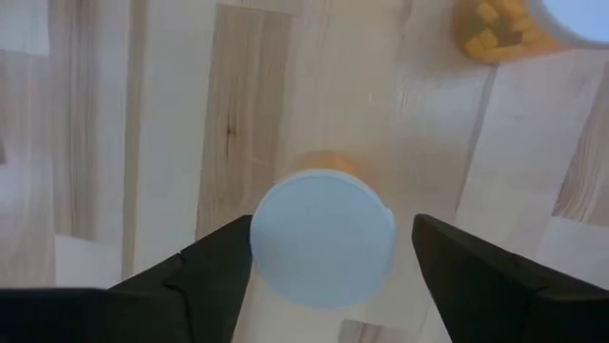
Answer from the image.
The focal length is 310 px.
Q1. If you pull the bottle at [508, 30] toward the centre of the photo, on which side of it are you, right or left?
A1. left

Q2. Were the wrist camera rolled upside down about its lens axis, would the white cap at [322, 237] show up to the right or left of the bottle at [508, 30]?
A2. right

